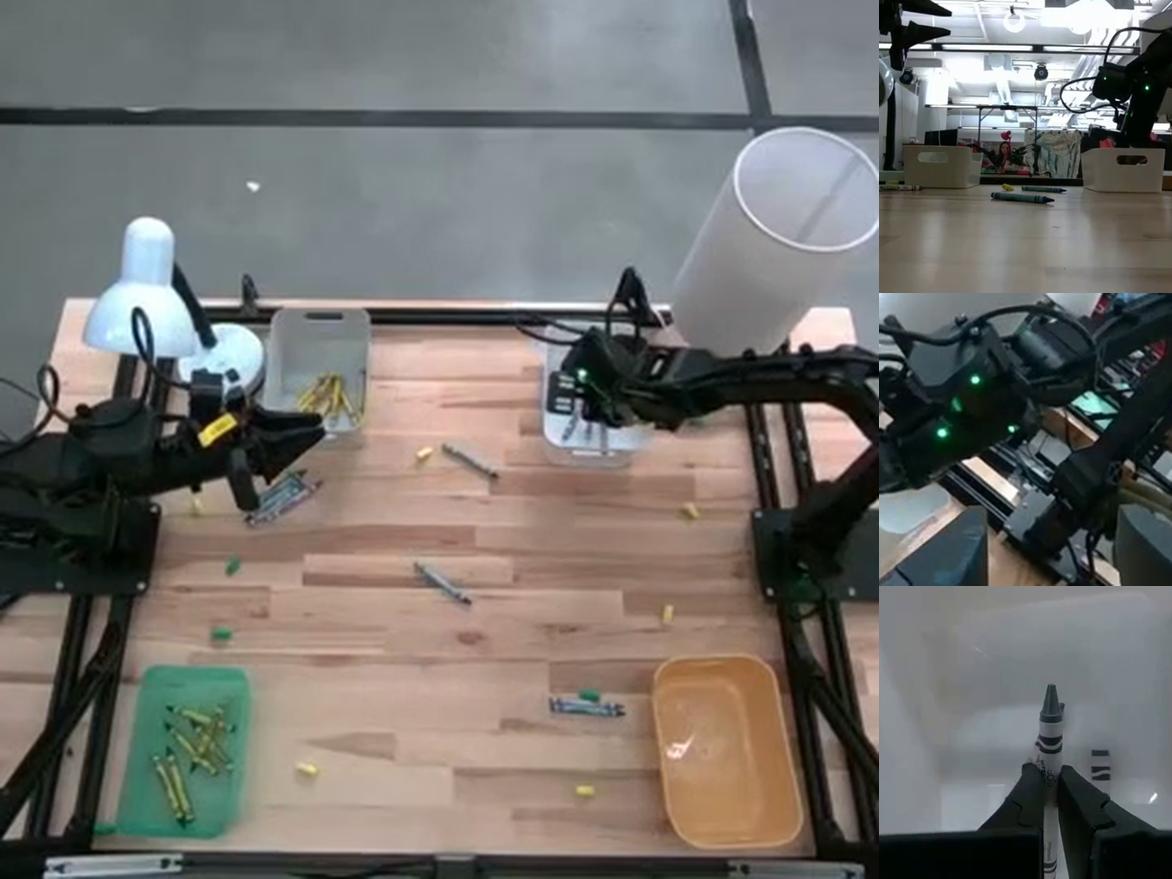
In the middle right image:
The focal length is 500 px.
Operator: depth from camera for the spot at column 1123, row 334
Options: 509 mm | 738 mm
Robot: 509 mm
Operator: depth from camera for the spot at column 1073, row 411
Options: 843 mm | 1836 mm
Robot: 1836 mm
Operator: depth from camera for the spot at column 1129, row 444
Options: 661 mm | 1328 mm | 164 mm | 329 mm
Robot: 661 mm
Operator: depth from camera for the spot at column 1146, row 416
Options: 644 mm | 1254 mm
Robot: 644 mm
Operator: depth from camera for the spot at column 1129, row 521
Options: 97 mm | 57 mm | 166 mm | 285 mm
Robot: 97 mm
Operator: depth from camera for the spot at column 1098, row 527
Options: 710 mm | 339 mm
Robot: 710 mm
